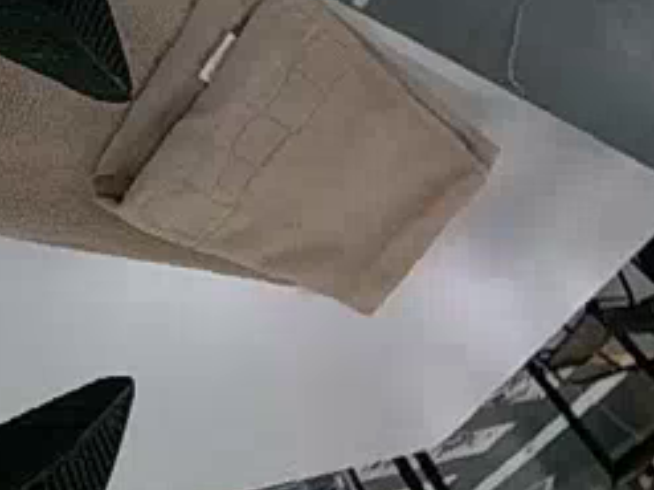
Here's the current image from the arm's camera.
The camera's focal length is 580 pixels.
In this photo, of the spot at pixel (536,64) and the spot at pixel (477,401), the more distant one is the spot at pixel (536,64).
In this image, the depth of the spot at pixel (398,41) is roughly 14.1 inches.
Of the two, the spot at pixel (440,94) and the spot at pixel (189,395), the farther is the spot at pixel (189,395).
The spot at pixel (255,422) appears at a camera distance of 24.9 inches.
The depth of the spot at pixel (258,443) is 26.3 inches.
